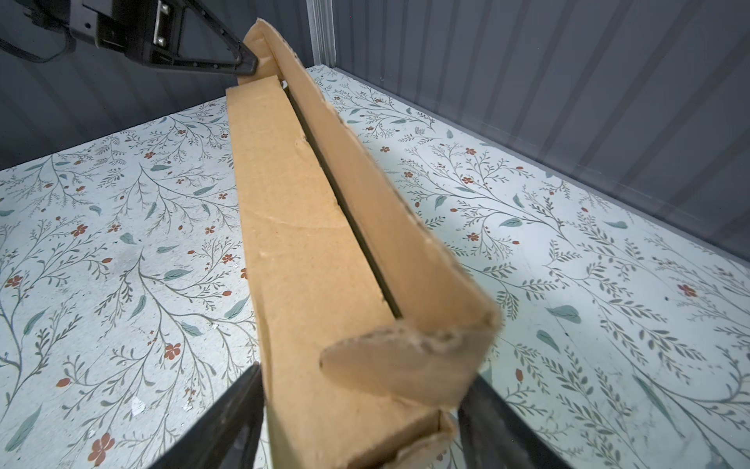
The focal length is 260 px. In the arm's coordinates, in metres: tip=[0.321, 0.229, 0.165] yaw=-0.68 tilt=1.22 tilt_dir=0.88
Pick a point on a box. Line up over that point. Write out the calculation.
Box: at (324, 206)
Where the gripper would land: (358, 378)
Error right in the picture ~ -0.017 m
Error up in the picture ~ 0.074 m
Picture right, in the arm's axes = (cos(yaw), sin(yaw)) = (cos(-0.68), sin(-0.68)) = (0.778, -0.629)
Picture up, in the arm's axes = (-sin(yaw), cos(yaw)) = (0.629, 0.778)
Move = error right * picture right + error up * picture up = -0.017 * (0.778, -0.629) + 0.074 * (0.629, 0.778) = (0.033, 0.068) m
New position = tip + move = (0.321, 0.229) + (0.033, 0.068) = (0.354, 0.297) m
Length of the move = sqrt(0.033**2 + 0.068**2) = 0.076 m
Lined up to begin with (within 0.02 m)? 0.076 >= 0.02, so no
